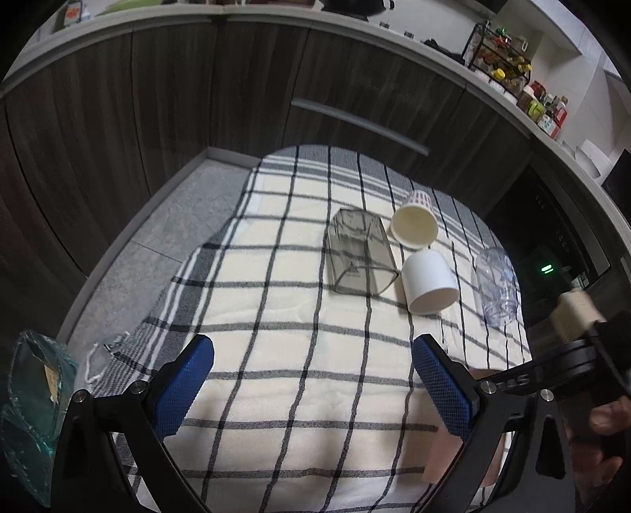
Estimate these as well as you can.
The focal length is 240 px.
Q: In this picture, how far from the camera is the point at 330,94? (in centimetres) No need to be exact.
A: The camera is separated from the point at 330,94 by 75 centimetres.
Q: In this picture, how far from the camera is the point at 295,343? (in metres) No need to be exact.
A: The point at 295,343 has a depth from the camera of 0.23 metres.
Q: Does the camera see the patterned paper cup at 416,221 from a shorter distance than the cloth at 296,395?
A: No.
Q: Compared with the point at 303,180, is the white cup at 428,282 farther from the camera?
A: No.
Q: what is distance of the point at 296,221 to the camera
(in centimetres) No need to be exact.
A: The distance between the lens and the point at 296,221 is 33 centimetres.
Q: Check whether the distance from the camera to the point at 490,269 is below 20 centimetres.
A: No.
